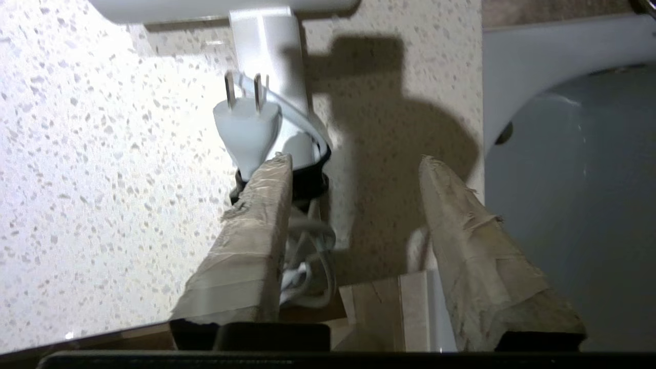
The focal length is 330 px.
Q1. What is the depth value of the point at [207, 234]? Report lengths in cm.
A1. The depth is 22.5 centimetres.

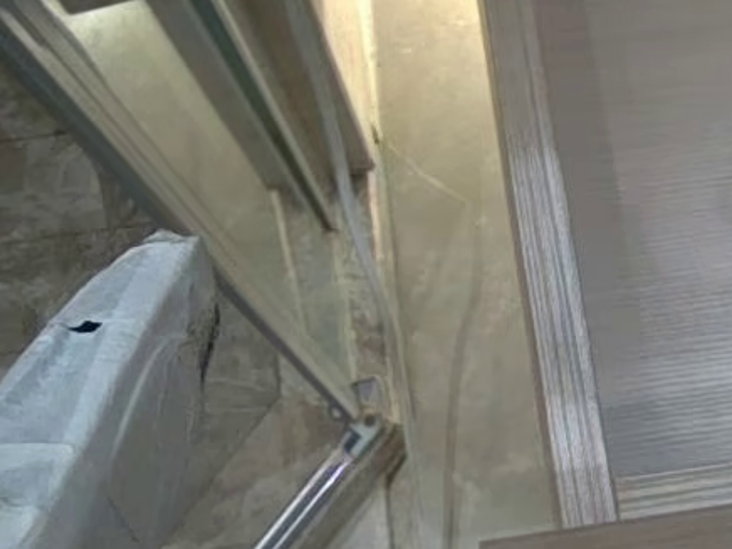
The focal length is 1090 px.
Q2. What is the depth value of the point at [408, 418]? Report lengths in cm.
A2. The depth is 70.7 centimetres.

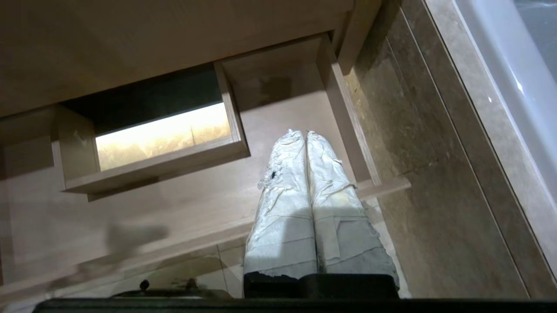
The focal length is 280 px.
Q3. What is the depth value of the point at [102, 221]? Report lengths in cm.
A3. The depth is 70.7 centimetres.

